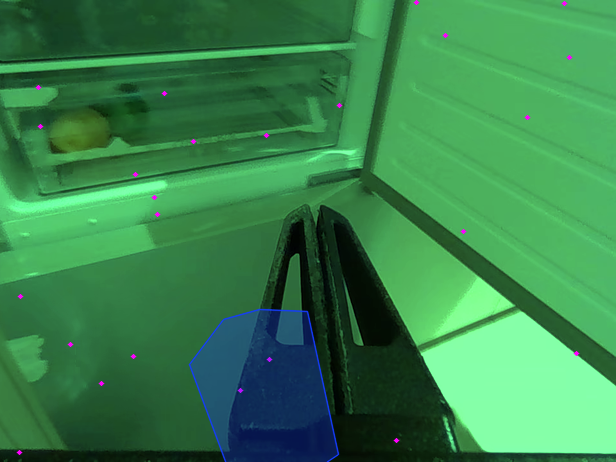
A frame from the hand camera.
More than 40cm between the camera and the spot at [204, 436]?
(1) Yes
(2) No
1
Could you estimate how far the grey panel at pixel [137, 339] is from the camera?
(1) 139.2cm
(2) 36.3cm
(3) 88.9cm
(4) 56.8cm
4
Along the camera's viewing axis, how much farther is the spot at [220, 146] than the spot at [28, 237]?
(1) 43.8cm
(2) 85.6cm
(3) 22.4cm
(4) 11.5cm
4
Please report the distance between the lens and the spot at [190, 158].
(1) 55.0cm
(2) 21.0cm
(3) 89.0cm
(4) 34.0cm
1
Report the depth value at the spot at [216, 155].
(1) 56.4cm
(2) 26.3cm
1
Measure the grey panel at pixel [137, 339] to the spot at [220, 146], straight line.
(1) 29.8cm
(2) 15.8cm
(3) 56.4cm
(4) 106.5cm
1
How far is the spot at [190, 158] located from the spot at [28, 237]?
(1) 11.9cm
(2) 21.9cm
2
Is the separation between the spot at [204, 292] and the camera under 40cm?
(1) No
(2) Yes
1
